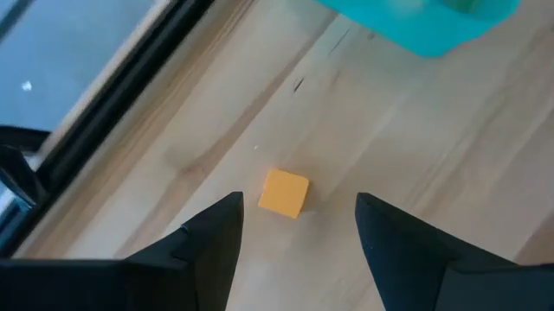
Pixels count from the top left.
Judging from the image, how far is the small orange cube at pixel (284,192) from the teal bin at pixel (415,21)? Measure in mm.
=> 148 mm.
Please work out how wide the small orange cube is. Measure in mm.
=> 31 mm.
